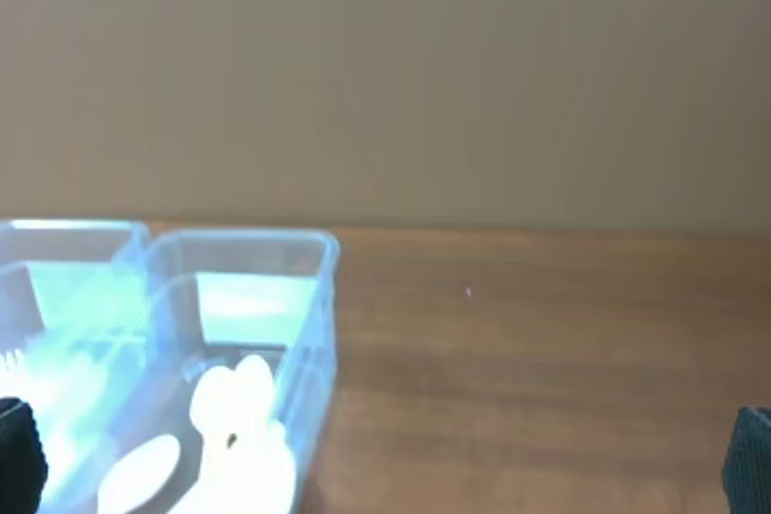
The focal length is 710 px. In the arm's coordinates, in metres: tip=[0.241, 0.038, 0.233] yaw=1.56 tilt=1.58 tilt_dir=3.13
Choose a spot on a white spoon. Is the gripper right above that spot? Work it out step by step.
White spoon: at (136, 478)
Where the gripper would land: below the picture
Offset right in the picture ≈ -0.159 m
Offset up in the picture ≈ 0.228 m
Picture right, in the arm's axes = (cos(yaw), sin(yaw)) = (cos(1.56), sin(1.56)) = (0.011, 1.000)
Picture up, in the arm's axes = (-sin(yaw), cos(yaw)) = (-1.000, 0.011)
Move = offset right × picture right + offset up × picture up = -0.159 × (0.011, 1.000) + 0.228 × (-1.000, 0.011) = (-0.230, -0.156) m
Goal = tip + move = (0.241, 0.038) + (-0.230, -0.156) = (0.011, -0.118) m
Length of the move = √((-0.230)² + (-0.156)²) = 0.278 m
Lined up (within 0.02 m)? 0.278 ≥ 0.02, so no
